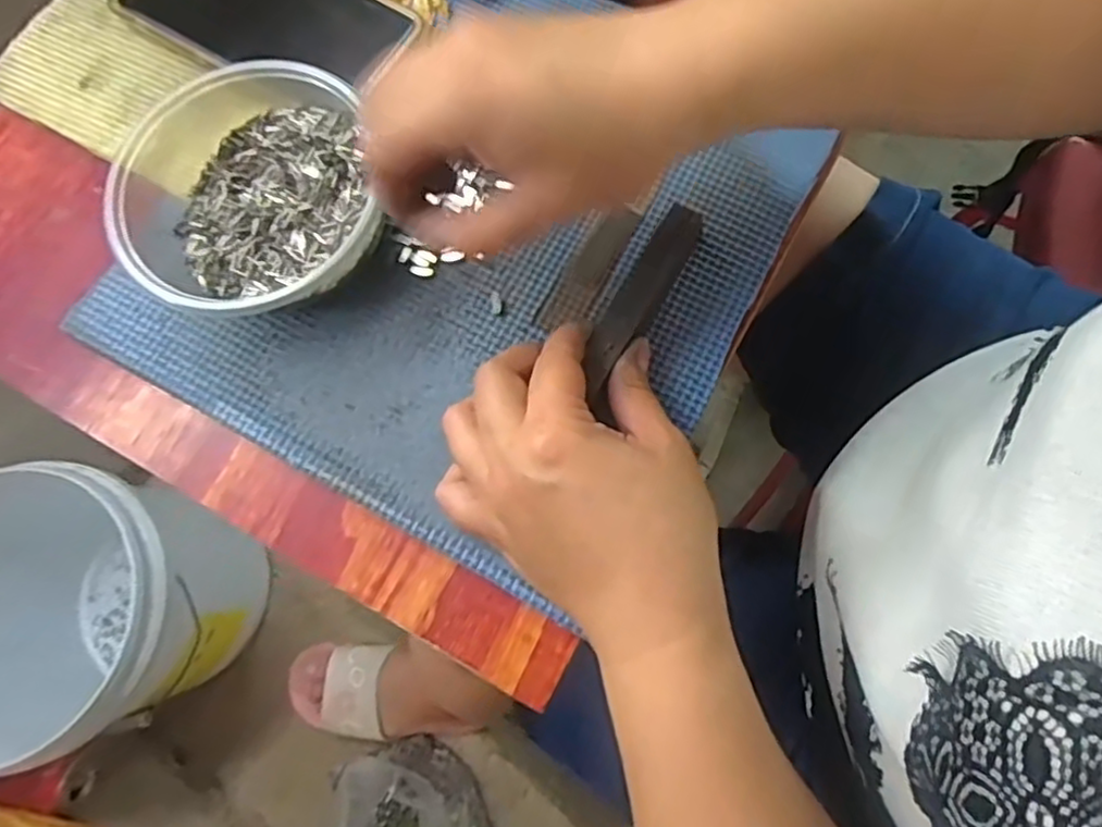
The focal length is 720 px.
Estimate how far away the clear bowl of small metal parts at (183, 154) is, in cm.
32.4
